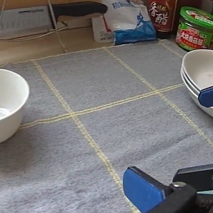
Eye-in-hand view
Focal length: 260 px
Query: how far away is the grey mat near <77, 137> from the camera in this shot
In metres, please.
Result: Around 0.301m.
Query: For this photo, is the point at <82, 158> or the salt bag near <129, 19> closer to the camera?
Result: The point at <82, 158> sits closer.
Query: How far is it from the salt bag near <129, 19> over to the grey mat near <77, 137> in metres?
Result: That's roughly 0.323m.
Query: i need the depth for the green jar near <199, 27>
In metres, please.
Result: Maybe 0.517m.
Query: Looking at this photo, what's the depth of the point at <191, 85> in metres?
Result: 0.358m or so.
